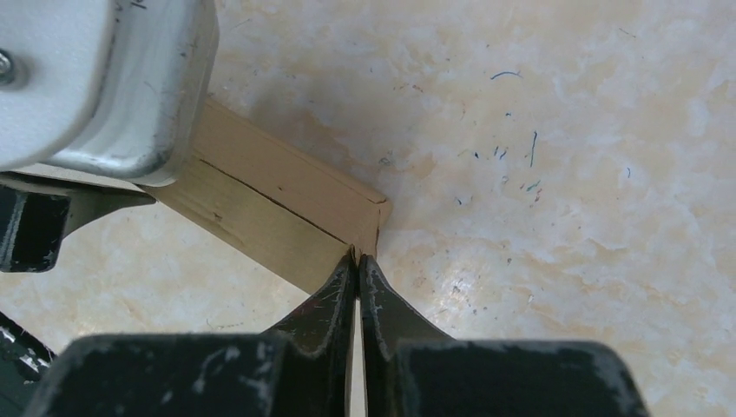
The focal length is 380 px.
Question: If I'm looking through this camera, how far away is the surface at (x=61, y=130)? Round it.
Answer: 5 centimeters.

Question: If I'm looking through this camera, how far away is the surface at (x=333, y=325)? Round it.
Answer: 8 centimeters.

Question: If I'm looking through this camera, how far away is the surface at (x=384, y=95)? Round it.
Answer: 26 centimeters.

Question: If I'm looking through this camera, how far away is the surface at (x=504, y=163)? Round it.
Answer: 26 centimeters.

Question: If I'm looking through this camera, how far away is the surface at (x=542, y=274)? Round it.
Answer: 26 centimeters.

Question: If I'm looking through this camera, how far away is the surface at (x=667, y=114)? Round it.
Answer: 25 centimeters.

